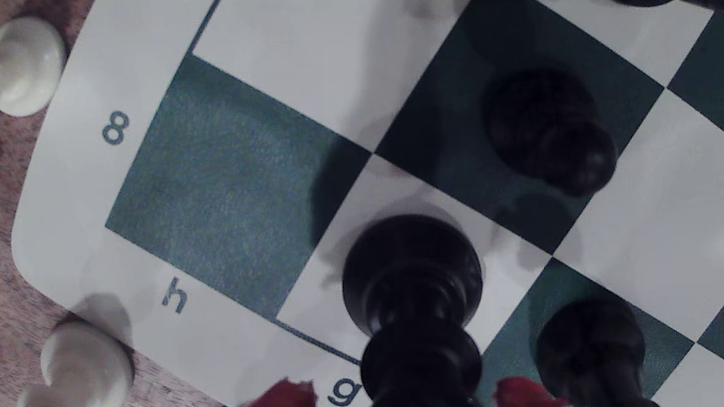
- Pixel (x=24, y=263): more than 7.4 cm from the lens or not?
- yes
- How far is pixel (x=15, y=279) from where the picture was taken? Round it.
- From the viewpoint of this photo, pixel (x=15, y=279) is 14 cm away.
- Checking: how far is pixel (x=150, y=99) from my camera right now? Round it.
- In camera coordinates, pixel (x=150, y=99) has a depth of 13 cm.
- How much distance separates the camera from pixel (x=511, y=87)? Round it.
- The depth at pixel (x=511, y=87) is 12 cm.
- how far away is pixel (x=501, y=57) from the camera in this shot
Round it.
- Looking through the camera, pixel (x=501, y=57) is about 12 cm away.
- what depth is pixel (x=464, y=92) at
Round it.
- The distance between the lens and pixel (x=464, y=92) is 12 cm.
